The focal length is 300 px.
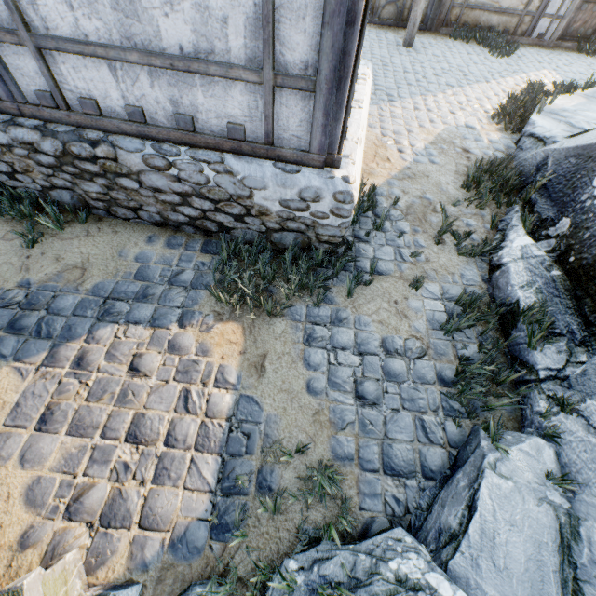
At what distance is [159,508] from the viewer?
2.06 m

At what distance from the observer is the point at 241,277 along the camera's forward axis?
3275mm

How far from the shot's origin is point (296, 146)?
8.95 ft

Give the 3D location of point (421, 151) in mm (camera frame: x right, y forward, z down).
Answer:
(2112, 5102, -2511)

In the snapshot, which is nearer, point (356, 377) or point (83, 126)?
point (356, 377)

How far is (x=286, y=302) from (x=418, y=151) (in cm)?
397

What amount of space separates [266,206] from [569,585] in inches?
141

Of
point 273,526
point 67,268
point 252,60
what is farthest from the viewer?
point 67,268

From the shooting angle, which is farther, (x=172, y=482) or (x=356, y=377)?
(x=356, y=377)

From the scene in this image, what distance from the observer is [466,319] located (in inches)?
113

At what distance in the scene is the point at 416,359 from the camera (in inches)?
112

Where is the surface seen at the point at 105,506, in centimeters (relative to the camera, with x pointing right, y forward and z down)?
(-132, 205, 143)

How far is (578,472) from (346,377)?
1813 mm

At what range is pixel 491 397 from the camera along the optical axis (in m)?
2.69

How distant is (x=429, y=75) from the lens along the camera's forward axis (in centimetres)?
717

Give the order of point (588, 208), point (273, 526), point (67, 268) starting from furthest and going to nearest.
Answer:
point (588, 208) → point (67, 268) → point (273, 526)

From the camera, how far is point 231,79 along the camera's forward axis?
7.73ft

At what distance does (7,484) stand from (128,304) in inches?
61.7

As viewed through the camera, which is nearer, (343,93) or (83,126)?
(343,93)

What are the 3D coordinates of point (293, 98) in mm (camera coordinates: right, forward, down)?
(-34, 2412, -1617)

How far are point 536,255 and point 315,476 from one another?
3.41m

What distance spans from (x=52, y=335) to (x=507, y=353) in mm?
4349

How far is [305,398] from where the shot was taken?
2570mm
